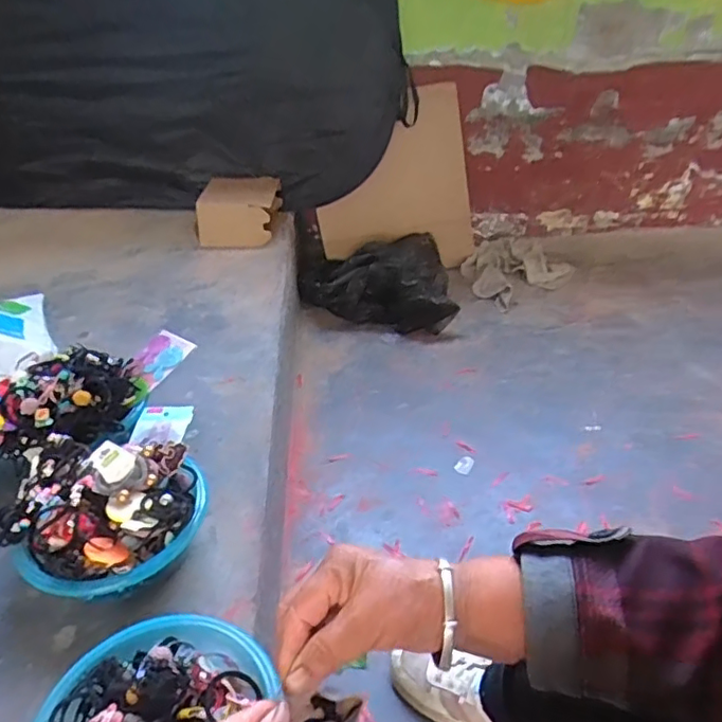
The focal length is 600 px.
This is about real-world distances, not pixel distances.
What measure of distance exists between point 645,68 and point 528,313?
69.5 centimetres

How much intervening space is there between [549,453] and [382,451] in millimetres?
328

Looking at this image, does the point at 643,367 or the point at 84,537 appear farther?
the point at 643,367

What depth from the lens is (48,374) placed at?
87.5cm

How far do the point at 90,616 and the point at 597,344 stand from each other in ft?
3.997

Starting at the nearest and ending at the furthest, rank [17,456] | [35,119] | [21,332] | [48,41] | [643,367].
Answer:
[17,456], [21,332], [643,367], [48,41], [35,119]

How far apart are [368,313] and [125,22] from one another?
922 mm

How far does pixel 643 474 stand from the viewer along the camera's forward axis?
1.120 m

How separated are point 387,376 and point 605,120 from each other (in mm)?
958

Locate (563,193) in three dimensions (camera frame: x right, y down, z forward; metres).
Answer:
(0.615, -0.509, 1.833)

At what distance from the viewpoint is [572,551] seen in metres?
0.366

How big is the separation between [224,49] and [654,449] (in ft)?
4.267

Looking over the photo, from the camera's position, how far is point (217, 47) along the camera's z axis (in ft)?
4.731

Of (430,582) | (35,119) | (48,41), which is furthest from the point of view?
(35,119)

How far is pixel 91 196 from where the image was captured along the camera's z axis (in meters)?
1.854

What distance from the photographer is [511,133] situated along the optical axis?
1749 millimetres

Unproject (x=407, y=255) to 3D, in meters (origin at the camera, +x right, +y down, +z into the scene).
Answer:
(0.121, -0.276, 1.583)

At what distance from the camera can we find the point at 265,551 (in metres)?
0.796

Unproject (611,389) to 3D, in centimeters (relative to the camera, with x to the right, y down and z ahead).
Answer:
(54.1, 6.1, 130.5)

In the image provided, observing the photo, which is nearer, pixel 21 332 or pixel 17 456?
pixel 17 456

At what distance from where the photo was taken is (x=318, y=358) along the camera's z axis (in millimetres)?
1432

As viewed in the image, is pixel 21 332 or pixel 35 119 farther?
pixel 35 119

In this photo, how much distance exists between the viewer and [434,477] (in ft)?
3.763
